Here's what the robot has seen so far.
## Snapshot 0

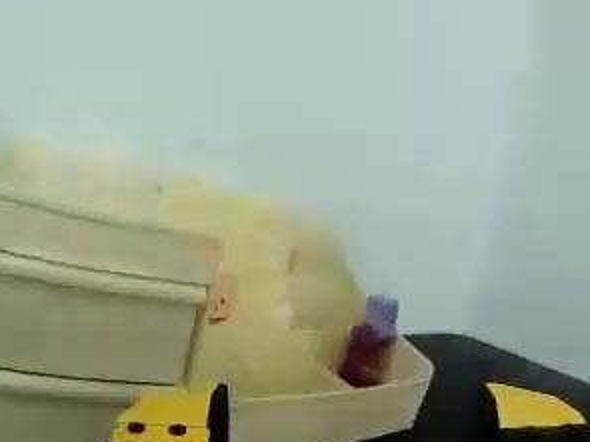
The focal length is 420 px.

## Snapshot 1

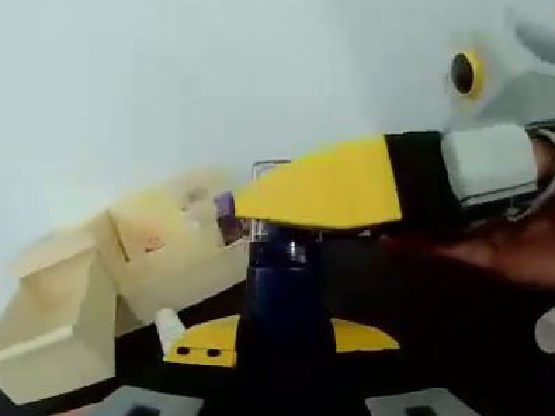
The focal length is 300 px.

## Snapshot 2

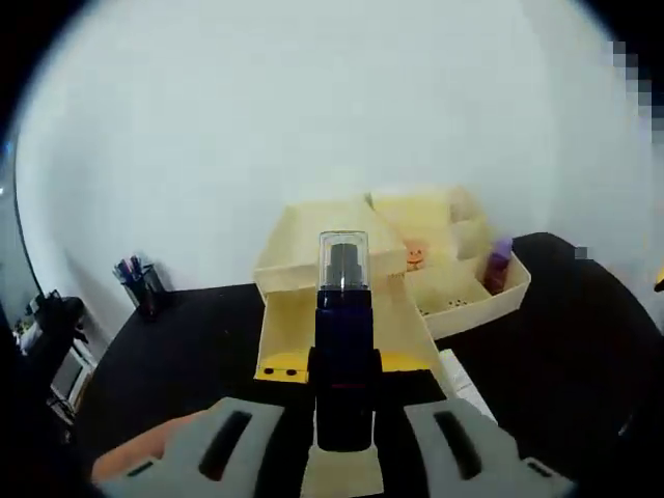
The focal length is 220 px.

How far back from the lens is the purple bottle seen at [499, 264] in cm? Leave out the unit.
24.0
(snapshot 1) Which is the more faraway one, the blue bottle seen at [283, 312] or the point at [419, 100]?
point at [419, 100]
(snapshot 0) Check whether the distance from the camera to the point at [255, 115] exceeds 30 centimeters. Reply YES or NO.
YES.
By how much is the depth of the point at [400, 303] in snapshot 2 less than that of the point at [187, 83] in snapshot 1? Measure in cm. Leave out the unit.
33.0
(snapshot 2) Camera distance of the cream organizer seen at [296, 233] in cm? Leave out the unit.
25.6
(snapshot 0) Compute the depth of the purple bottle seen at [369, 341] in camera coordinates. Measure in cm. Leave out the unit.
32.8
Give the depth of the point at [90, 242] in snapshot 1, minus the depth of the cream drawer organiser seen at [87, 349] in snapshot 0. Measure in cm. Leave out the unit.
11.5
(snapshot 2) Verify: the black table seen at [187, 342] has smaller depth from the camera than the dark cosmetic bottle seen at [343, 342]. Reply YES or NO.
NO.
